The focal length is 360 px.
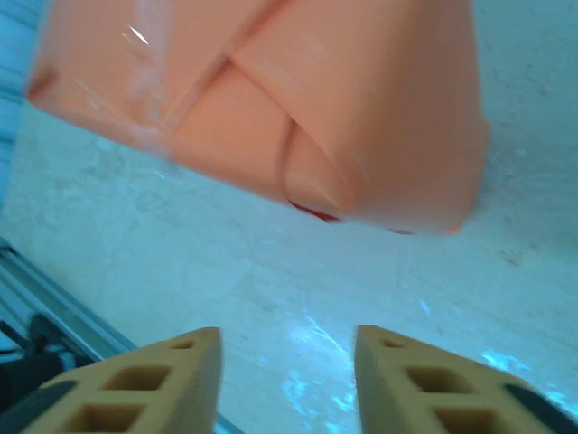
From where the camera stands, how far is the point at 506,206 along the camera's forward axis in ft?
0.608

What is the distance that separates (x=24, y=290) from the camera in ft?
1.568

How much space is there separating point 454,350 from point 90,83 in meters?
0.211

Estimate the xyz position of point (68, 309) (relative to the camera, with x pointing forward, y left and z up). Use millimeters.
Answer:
(413, 256, -111)

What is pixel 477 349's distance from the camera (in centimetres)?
18.7

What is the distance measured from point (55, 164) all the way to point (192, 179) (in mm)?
260

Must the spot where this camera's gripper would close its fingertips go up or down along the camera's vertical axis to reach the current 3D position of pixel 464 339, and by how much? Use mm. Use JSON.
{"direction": "down", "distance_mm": 34}

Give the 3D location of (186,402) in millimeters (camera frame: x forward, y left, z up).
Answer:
(65, 19, -35)

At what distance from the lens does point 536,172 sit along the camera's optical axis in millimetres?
179

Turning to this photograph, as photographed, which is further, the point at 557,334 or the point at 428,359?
the point at 557,334

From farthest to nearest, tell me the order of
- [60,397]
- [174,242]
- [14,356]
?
[14,356]
[174,242]
[60,397]

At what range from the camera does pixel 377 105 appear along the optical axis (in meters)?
0.069

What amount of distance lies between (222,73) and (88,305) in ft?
1.283

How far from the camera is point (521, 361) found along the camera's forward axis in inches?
6.95

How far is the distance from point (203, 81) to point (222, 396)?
26.1 cm

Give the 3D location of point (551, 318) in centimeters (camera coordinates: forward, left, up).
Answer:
(17.2, -12.9, -5.1)

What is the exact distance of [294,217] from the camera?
0.836 ft

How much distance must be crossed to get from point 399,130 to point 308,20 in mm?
31

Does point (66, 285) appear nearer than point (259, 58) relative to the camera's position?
No

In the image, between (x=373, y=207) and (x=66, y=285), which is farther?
(x=66, y=285)

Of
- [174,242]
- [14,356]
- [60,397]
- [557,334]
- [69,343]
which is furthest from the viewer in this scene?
[14,356]

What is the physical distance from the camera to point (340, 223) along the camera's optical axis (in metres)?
0.236

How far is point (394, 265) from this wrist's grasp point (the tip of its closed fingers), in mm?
137

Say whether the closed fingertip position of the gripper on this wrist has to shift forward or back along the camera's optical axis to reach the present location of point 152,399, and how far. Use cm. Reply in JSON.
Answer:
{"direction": "back", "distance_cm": 3.4}

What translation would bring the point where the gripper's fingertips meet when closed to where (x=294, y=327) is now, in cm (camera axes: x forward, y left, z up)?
(15.5, -0.5, -4.5)

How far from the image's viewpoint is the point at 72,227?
16.54 inches

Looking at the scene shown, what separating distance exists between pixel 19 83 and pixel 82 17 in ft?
1.809
